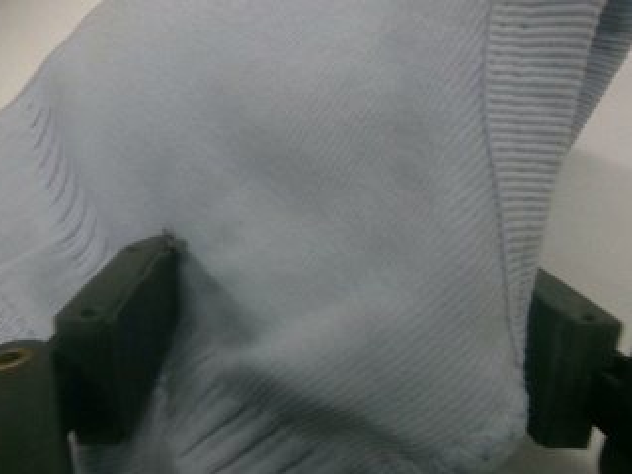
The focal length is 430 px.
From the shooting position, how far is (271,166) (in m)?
0.08

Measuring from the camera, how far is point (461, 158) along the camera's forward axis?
0.218 ft

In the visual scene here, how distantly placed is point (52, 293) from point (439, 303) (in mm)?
79

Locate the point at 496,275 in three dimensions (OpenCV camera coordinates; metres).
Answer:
(0.027, 0.006, 0.067)

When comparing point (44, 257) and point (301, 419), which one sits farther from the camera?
point (44, 257)

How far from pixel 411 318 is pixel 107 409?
4.8 cm

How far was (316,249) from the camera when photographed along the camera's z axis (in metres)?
0.07

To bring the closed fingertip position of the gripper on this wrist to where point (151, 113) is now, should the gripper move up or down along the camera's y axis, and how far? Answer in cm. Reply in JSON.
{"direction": "up", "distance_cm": 3.2}

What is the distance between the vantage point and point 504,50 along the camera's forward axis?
0.07 m

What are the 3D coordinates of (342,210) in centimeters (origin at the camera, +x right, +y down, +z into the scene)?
(0.4, -0.4, 7.2)

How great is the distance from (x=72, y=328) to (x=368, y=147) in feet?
0.17

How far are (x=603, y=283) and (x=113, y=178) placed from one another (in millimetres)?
117

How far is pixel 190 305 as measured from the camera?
8.1cm

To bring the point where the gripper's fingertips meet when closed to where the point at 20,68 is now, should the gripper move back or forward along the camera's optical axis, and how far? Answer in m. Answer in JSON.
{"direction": "forward", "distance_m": 0.067}

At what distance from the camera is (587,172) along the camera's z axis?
12.1 cm

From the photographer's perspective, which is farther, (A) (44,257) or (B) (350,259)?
(A) (44,257)

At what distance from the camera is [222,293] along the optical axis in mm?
78

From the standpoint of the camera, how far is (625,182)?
11.8cm

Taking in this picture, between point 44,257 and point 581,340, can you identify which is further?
point 44,257

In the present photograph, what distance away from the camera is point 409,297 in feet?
0.22

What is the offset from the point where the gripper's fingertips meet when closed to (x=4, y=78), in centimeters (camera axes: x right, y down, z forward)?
(-13.7, -7.8, 6.6)

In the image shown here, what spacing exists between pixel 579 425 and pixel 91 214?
10.0 centimetres

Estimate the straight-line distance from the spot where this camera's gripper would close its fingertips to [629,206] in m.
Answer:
0.08

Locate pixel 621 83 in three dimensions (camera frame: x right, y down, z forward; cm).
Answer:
(8.7, -4.4, 13.0)

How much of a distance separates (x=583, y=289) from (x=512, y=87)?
0.217 feet
